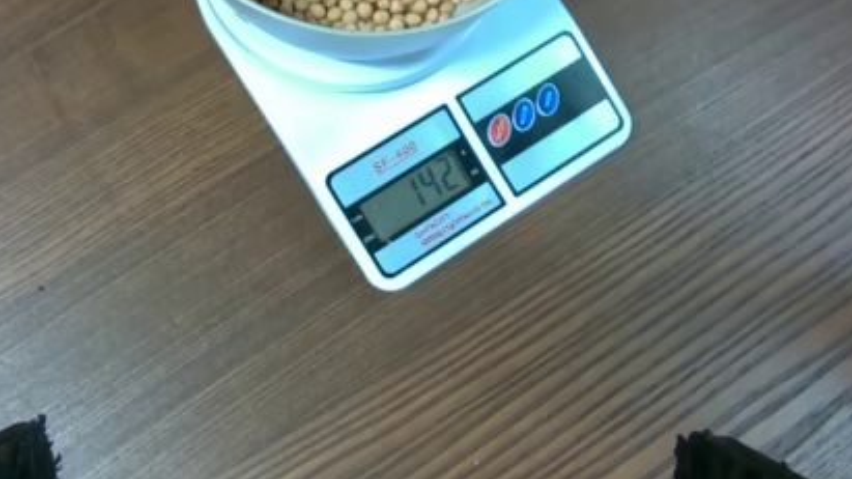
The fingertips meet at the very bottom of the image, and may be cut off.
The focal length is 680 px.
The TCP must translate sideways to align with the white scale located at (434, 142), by 1 in to the right.
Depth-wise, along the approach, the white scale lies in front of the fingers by 9 in.
